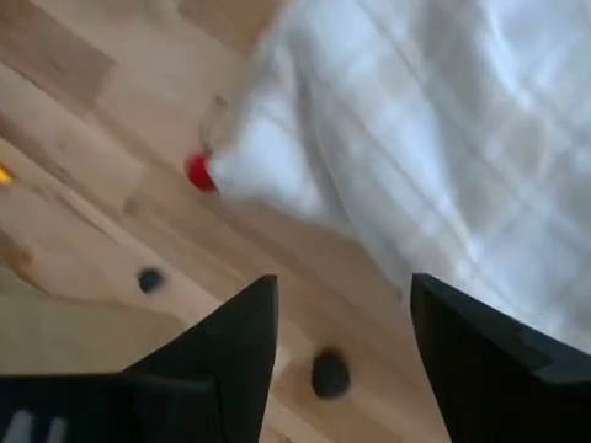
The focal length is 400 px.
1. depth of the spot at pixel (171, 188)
25.1 centimeters
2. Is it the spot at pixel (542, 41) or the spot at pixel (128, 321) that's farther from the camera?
the spot at pixel (128, 321)
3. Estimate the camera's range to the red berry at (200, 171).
22.4 centimeters
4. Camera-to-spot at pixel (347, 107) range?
18.3 centimeters
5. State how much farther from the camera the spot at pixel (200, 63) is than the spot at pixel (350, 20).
5.2 centimeters
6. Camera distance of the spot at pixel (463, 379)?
7.5 centimeters
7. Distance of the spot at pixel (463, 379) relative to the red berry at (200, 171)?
18.1 centimeters
